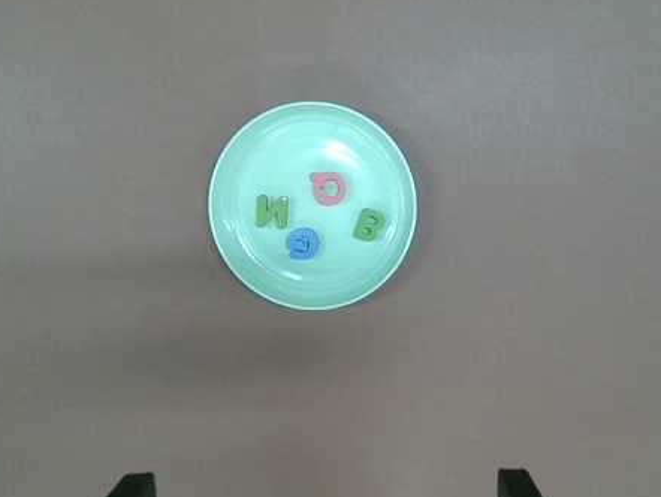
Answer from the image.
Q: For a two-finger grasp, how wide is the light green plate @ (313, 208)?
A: About 19.8 cm.
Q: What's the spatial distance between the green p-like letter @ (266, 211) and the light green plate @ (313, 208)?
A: About 4.6 cm.
